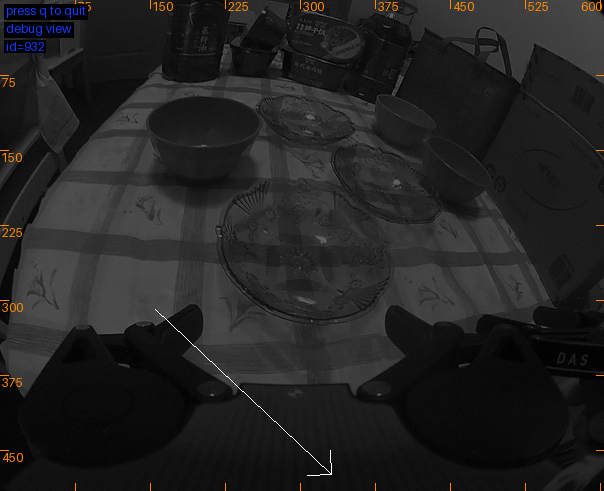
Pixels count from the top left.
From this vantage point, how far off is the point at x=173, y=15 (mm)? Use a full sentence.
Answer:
The point at x=173, y=15 lies at roughly 447 millimetres from the camera.
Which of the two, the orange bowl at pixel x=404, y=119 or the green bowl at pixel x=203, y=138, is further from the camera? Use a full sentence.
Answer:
Of the orange bowl at pixel x=404, y=119 and the green bowl at pixel x=203, y=138, the one sitting further away is the orange bowl.
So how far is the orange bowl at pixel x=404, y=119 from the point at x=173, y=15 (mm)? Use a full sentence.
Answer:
The real-world distance between the orange bowl at pixel x=404, y=119 and the point at x=173, y=15 is approximately 573 millimetres.
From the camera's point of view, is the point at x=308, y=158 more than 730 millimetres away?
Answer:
No
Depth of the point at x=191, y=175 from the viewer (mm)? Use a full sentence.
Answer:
The depth of the point at x=191, y=175 is 318 millimetres.
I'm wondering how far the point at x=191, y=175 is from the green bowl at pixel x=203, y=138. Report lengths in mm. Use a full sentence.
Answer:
As the crow flies, the green bowl at pixel x=203, y=138 to the point at x=191, y=175 is 97 millimetres.
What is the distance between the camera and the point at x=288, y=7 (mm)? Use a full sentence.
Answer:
Looking through the camera, the point at x=288, y=7 is about 814 millimetres away.
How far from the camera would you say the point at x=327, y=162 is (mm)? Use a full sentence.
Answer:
Measured from the camera, the point at x=327, y=162 is 443 millimetres away.
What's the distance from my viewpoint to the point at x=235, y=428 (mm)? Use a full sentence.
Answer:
The range from the camera to the point at x=235, y=428 is 47 millimetres.
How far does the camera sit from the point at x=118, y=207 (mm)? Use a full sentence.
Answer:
The camera sees the point at x=118, y=207 at a depth of 288 millimetres.
